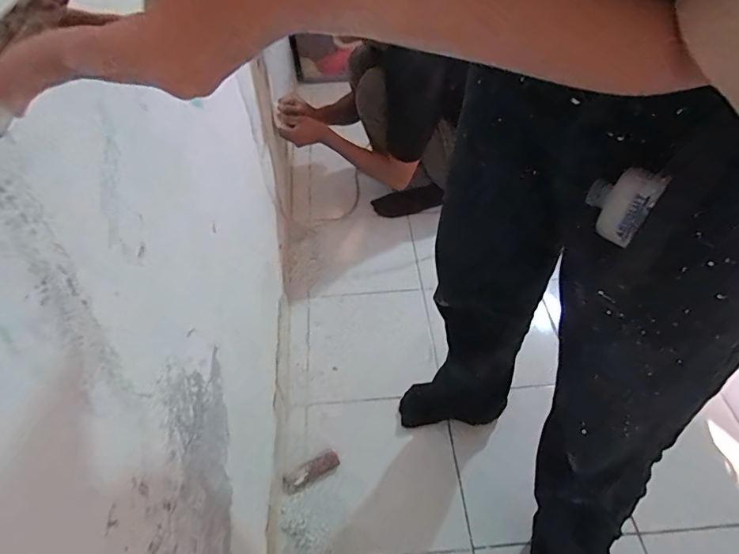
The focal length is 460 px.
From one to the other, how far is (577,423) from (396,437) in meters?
0.51

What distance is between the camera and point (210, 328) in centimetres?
56.5

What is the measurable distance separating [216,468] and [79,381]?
0.945 ft

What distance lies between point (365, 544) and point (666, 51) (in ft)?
2.83

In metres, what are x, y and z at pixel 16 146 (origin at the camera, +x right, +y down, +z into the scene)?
(-0.194, -0.071, 0.250)

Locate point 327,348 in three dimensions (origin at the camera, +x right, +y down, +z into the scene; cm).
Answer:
(-10.3, 17.4, 110.5)

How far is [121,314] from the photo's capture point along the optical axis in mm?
348

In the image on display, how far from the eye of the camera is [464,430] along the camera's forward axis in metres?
0.95

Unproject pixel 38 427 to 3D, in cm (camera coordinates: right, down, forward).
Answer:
(-18.3, 8.3, 25.1)

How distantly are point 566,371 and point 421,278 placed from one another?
0.70m

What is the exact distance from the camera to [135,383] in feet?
1.19

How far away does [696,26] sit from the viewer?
0.703ft

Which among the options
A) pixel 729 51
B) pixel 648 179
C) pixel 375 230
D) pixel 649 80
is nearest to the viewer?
pixel 729 51

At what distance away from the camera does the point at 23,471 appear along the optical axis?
23.8 cm

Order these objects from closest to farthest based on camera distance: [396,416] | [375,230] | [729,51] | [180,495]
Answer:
[729,51] < [180,495] < [396,416] < [375,230]

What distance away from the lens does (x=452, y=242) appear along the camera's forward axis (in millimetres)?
627

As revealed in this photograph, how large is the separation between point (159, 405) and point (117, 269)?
13.2cm

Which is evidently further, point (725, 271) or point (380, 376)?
point (380, 376)

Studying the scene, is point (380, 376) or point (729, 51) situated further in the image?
point (380, 376)

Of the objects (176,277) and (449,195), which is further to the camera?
(449,195)

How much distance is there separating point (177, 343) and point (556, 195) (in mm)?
406

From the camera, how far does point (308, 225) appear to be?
4.493 ft

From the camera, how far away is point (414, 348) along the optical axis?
1083 millimetres
